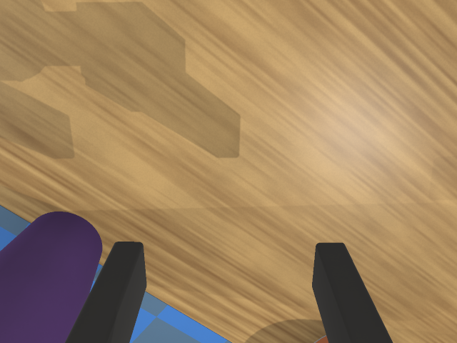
(1) How much distance separates the camera from the surface at (171, 121) in cm? Roughly is fine.
Solution: Roughly 23 cm
(2) I'd like the distance from the camera to the cup. [cm] Roughly is fine.
Solution: Roughly 19 cm
(3) Where is the cup vertically relative to where my hand is pointing, in the wrist camera image in cm? Roughly is fine.
Solution: Down: 2 cm
(4) Left of the end effector or right of it, where's the cup?
Solution: Left
(5) side-to-side offset of the surface at (168, 209) from fingertips
[cm] Roughly is fine.
Solution: Left: 4 cm
(6) How far away along the pointing direction is the surface at (414, 221) from the gripper fingertips in cm? Roughly is fine.
Solution: Roughly 9 cm
(7) Forward gap along the gripper's pointing direction between gripper tips and the surface at (168, 209) in cm? Roughly is fine.
Solution: Roughly 8 cm
(8) How far do the fingertips need to slide left or right to match up with the surface at (171, 121) in cm? Roughly is fine.
Solution: Left: 3 cm
